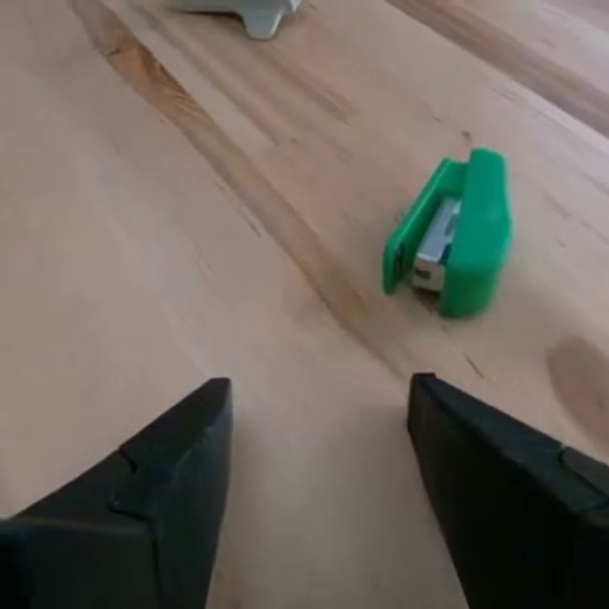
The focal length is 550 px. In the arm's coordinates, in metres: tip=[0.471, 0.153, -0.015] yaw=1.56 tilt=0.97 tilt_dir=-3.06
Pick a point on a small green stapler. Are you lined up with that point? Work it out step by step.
Small green stapler: pixel (454, 239)
Going straight down, the gripper lands at: (331, 398)
Gap right in the image ≈ 0.026 m
Gap up in the image ≈ 0.024 m
Image right, in the arm's axes = (cos(yaw), sin(yaw)) = (cos(1.56), sin(1.56)) = (0.011, 1.000)
Image up, in the arm's axes = (-sin(yaw), cos(yaw)) = (-1.000, 0.011)
Move = gap right · image right + gap up · image up = 0.026 · (0.011, 1.000) + 0.024 · (-1.000, 0.011) = (-0.024, 0.026) m
Target = tip + move = (0.471, 0.153) + (-0.024, 0.026) = (0.447, 0.179) m
Distance to move = √((-0.024)² + 0.026²) = 0.035 m
Lined up (within 0.02 m)? 0.035 ≥ 0.02, so no
